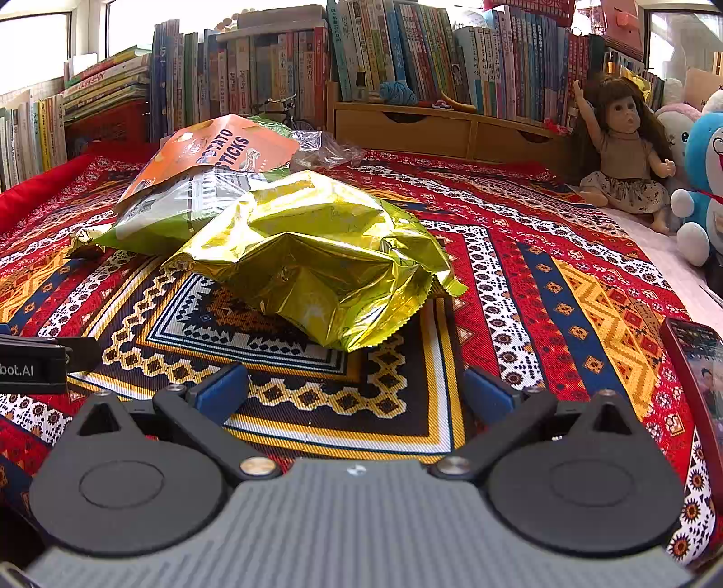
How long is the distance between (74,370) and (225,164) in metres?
0.216

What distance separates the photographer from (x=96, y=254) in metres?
0.240

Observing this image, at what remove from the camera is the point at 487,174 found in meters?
0.480

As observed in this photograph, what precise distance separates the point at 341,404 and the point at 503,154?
0.563 m

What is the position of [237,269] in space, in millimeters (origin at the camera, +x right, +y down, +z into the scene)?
(-56, -10, 153)

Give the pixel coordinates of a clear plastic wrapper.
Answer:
(325,149)

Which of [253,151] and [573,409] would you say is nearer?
[573,409]

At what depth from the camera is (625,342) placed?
0.575ft

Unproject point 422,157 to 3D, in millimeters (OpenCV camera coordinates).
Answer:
(112, -222, 528)

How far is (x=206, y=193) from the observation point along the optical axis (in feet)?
0.791

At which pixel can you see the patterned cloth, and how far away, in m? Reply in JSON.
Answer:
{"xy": [565, 289], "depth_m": 0.225}

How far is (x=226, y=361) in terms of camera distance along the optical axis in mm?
162

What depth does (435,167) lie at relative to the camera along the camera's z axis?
49.3cm

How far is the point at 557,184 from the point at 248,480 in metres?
0.576

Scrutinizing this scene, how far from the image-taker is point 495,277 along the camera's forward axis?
235 mm

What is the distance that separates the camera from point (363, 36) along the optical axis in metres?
0.499

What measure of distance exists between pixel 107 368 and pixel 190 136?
0.885ft

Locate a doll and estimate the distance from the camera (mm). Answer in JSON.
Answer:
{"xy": [623, 149], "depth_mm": 395}

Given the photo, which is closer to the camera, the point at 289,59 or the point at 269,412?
the point at 269,412

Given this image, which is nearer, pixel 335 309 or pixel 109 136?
pixel 335 309

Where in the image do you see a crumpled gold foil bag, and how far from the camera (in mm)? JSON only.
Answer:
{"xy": [316, 258], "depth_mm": 152}
